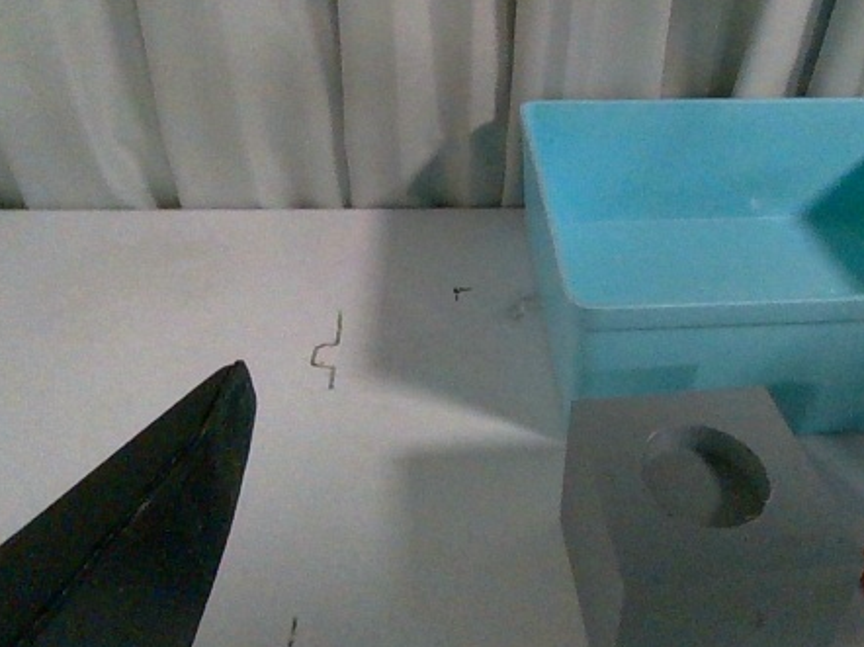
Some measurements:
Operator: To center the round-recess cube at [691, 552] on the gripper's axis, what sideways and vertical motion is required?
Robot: 2.6 inches to the right / 7.0 inches down
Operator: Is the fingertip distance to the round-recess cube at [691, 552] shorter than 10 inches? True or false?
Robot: true
